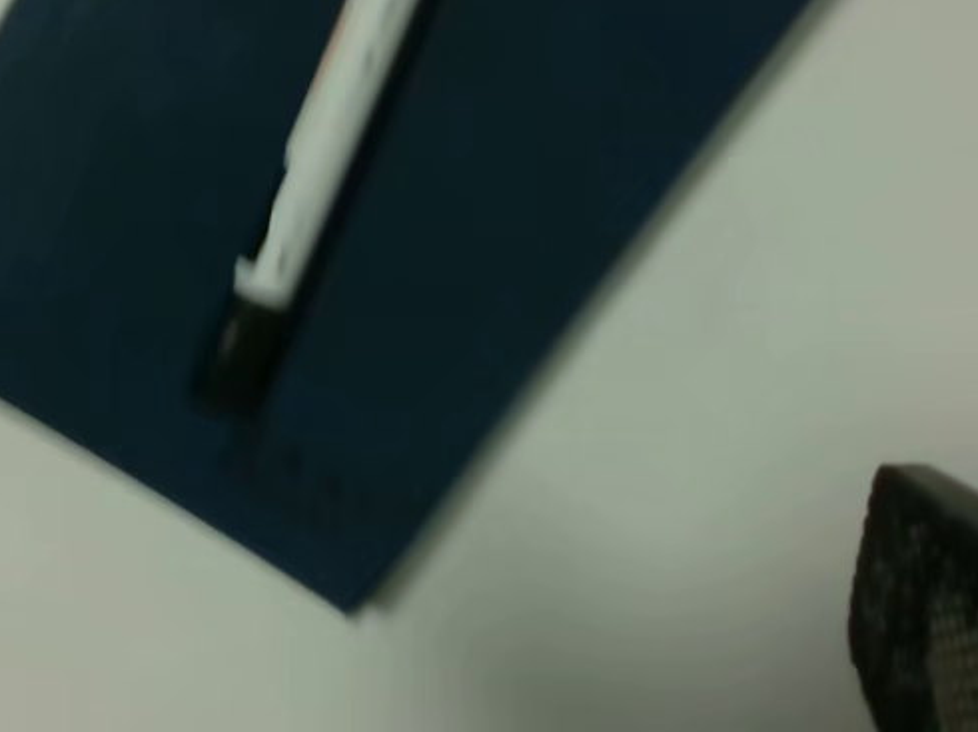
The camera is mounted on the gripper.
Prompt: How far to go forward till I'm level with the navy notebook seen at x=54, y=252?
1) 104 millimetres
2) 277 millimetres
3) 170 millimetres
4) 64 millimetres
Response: 3

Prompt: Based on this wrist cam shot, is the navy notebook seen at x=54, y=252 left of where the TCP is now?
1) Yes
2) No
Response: 1

